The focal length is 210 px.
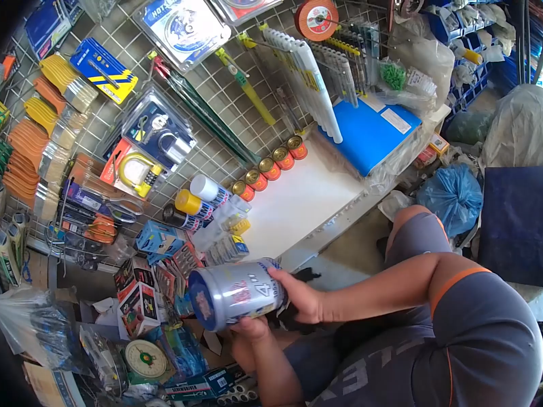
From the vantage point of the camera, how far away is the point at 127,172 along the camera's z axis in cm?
36.9

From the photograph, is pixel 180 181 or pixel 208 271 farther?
pixel 180 181

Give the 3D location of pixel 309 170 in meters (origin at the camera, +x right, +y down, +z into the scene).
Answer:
(0.124, -0.108, 0.676)

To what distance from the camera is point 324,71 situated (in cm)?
48.4

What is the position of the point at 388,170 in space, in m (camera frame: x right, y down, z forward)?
(0.339, -0.097, 0.536)

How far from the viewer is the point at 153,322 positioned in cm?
52.1

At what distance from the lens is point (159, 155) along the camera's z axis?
0.372 metres

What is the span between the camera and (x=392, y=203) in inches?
25.17

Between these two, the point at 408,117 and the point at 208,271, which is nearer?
the point at 208,271

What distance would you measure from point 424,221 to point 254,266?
13.98 inches

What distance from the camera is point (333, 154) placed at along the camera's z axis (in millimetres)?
630

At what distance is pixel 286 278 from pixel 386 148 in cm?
45.2

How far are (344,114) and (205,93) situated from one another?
413mm

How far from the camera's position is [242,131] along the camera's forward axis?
59.8 centimetres

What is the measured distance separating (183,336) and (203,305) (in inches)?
15.83

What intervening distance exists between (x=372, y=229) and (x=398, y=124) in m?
0.493

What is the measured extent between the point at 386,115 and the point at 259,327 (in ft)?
2.185

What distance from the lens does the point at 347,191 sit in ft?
1.972

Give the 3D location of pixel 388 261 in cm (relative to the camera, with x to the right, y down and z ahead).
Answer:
(27.0, 13.9, 42.2)

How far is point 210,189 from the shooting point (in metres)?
0.580
